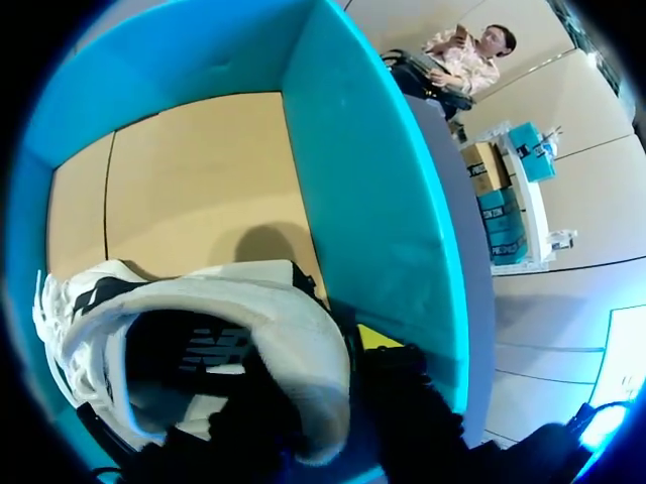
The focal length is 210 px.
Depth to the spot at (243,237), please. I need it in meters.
Approximately 0.168 m.
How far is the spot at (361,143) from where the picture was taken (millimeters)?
Approximately 97 mm.
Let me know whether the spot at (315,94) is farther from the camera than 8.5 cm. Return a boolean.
True
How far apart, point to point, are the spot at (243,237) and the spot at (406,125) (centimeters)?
Approximately 14.9 cm.
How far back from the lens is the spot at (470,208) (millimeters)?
Approximately 311 mm.
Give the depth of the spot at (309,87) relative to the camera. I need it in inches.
Approximately 5.1 in.
